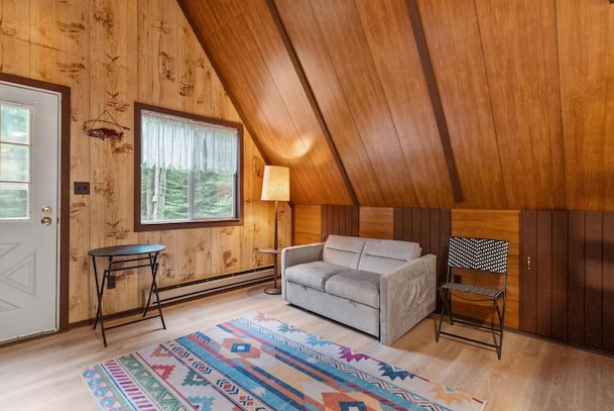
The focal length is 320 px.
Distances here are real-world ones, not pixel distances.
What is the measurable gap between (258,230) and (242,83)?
6.26 feet

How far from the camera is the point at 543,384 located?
2.10 meters

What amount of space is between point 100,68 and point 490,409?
4.03 metres

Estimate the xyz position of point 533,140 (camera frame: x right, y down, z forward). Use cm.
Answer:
(169, -48, 240)

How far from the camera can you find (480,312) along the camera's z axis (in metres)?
3.09

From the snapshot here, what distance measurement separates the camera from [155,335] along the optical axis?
2.80 m

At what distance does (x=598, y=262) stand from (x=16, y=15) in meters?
5.00

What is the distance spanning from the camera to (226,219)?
4.12 m

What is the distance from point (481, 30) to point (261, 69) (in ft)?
6.99

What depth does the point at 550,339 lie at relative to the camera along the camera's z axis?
2.74 meters

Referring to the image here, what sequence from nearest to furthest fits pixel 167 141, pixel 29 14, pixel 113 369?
pixel 113 369
pixel 29 14
pixel 167 141

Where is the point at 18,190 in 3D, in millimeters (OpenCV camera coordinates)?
(-2334, -123, 2645)

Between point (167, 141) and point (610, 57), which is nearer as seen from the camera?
point (610, 57)

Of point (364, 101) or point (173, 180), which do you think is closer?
point (364, 101)

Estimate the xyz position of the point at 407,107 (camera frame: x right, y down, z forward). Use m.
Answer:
(0.85, -0.82, 2.72)

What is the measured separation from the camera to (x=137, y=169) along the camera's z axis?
3318 mm

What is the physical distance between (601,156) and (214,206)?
146 inches

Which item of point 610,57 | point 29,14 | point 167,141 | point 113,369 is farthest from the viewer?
point 167,141

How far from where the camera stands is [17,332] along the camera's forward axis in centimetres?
264

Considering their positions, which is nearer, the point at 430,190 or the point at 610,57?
the point at 610,57

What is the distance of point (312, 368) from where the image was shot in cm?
229

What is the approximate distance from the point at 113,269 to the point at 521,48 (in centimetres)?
367

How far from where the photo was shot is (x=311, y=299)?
3.32m
